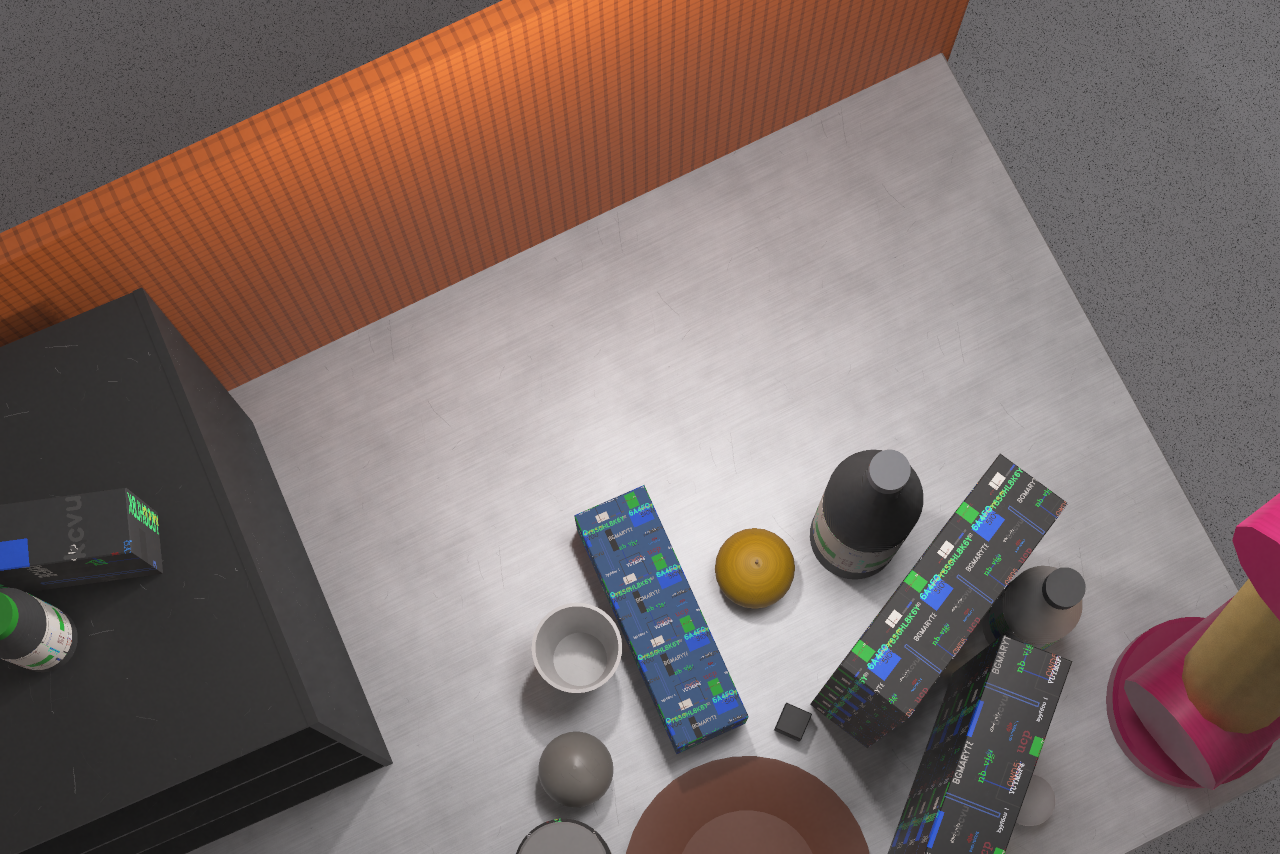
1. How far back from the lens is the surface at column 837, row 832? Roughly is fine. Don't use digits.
Six feet.
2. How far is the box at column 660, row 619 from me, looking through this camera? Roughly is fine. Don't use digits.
Six feet.
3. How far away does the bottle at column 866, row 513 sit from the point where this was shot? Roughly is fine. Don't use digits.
Six feet.
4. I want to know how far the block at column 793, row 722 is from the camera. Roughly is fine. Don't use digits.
Six feet.
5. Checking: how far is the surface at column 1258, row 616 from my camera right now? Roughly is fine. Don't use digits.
Five feet.
